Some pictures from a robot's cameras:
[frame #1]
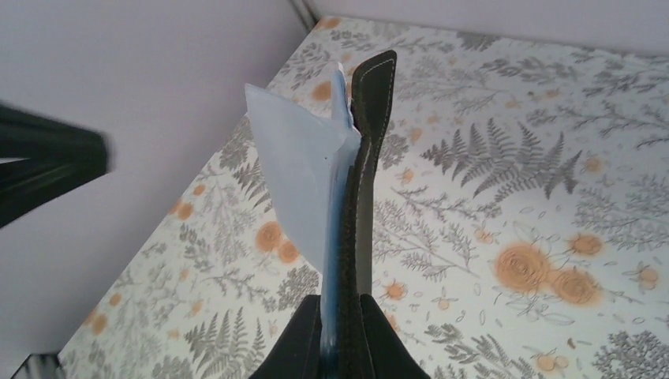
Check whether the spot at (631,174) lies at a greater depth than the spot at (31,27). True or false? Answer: False.
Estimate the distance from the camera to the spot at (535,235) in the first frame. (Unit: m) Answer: 0.314
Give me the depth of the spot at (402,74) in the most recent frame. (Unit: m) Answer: 0.472
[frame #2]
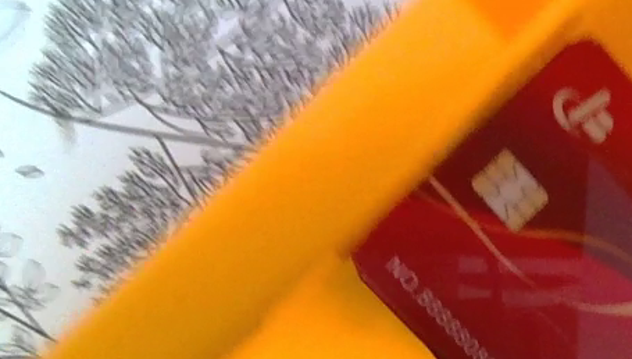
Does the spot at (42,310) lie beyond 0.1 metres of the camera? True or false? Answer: True.
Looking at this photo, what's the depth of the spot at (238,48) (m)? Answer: 0.128
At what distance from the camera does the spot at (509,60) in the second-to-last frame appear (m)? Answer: 0.412
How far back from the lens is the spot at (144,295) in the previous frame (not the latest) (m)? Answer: 0.486
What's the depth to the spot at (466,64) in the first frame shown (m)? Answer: 0.435
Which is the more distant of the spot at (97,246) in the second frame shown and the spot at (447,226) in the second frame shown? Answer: spot at (97,246) in the second frame shown
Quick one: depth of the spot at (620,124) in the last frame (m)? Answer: 0.091
